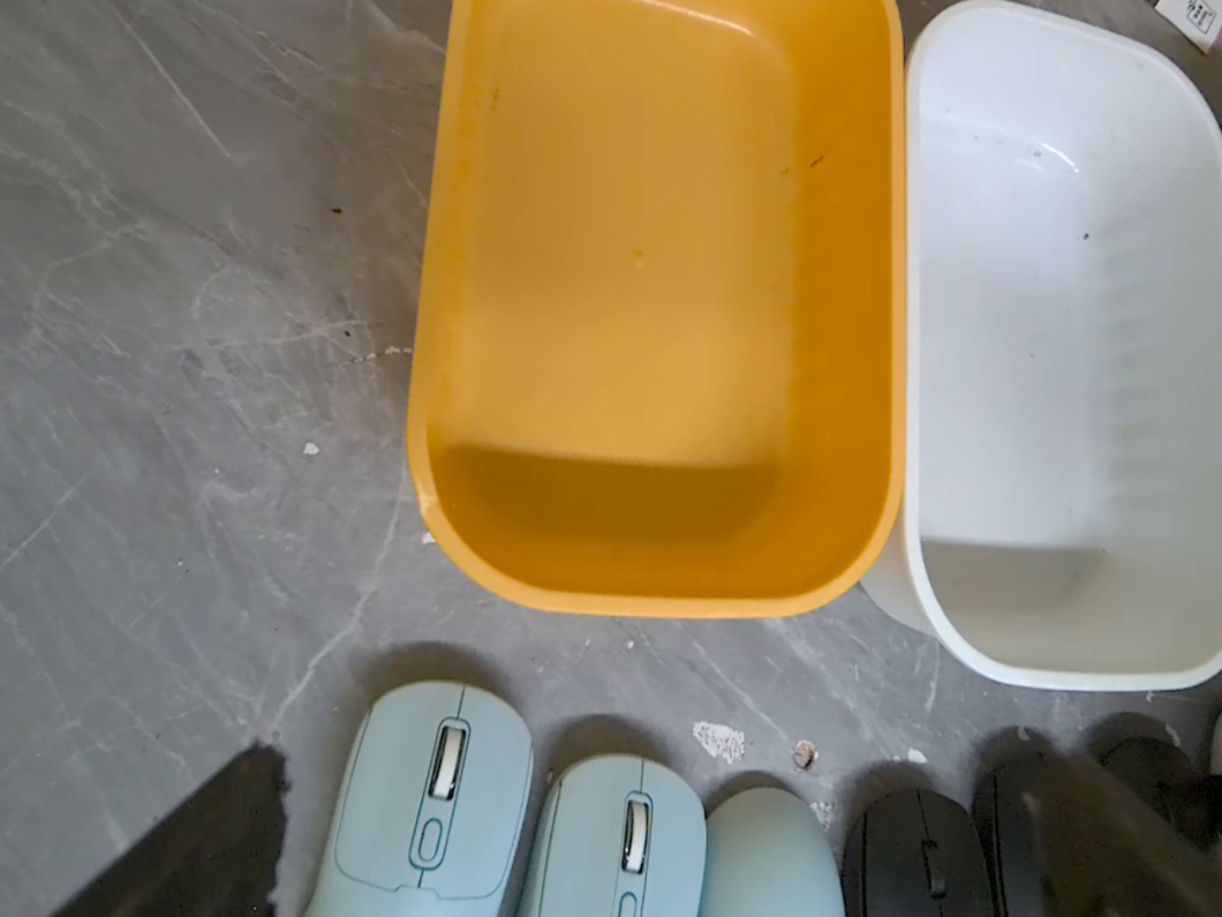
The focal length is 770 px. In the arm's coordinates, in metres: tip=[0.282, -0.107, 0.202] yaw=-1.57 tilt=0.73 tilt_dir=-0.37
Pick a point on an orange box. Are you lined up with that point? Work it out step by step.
Orange box: at (655, 425)
Spot straight below the gripper: (482, 621)
Gap right in the picture ~ 0.064 m
Gap up in the picture ~ 0.068 m
Picture right, in the arm's axes = (cos(yaw), sin(yaw)) = (cos(-1.57), sin(-1.57)) = (0.001, -1.000)
Picture up, in the arm's axes = (-sin(yaw), cos(yaw)) = (1.000, 0.001)
Move = gap right * picture right + gap up * picture up = 0.064 * (0.001, -1.000) + 0.068 * (1.000, 0.001) = (0.068, -0.064) m
New position = tip + move = (0.282, -0.107) + (0.068, -0.064) = (0.350, -0.171) m
Distance to move = sqrt(0.068**2 + (-0.064)**2) = 0.093 m
Lined up (within 0.02 m)? 0.093 >= 0.02, so no
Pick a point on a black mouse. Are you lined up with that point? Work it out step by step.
Black mouse: at (915, 877)
Spot straight below the gripper: (482, 621)
Gap right in the picture ~ 0.156 m
Gap up in the picture ~ -0.087 m
Picture right, in the arm's axes = (cos(yaw), sin(yaw)) = (cos(-1.57), sin(-1.57)) = (0.001, -1.000)
Picture up, in the arm's axes = (-sin(yaw), cos(yaw)) = (1.000, 0.001)
Move = gap right * picture right + gap up * picture up = 0.156 * (0.001, -1.000) + (-0.087) * (1.000, 0.001) = (-0.087, -0.156) m
New position = tip + move = (0.282, -0.107) + (-0.087, -0.156) = (0.195, -0.263) m
Distance to move = sqrt((-0.087)**2 + (-0.156)**2) = 0.179 m
Lined up (within 0.02 m)? 0.179 >= 0.02, so no
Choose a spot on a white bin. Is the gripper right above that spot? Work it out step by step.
White bin: at (1070, 555)
Spot straight below the gripper: (482, 621)
Gap right in the picture ~ 0.261 m
Gap up in the picture ~ 0.018 m
Picture right, in the arm's axes = (cos(yaw), sin(yaw)) = (cos(-1.57), sin(-1.57)) = (0.001, -1.000)
Picture up, in the arm's axes = (-sin(yaw), cos(yaw)) = (1.000, 0.001)
Move = gap right * picture right + gap up * picture up = 0.261 * (0.001, -1.000) + 0.018 * (1.000, 0.001) = (0.018, -0.261) m
New position = tip + move = (0.282, -0.107) + (0.018, -0.261) = (0.300, -0.368) m
Distance to move = sqrt(0.018**2 + (-0.261)**2) = 0.262 m
Lined up (within 0.02 m)? 0.262 >= 0.02, so no
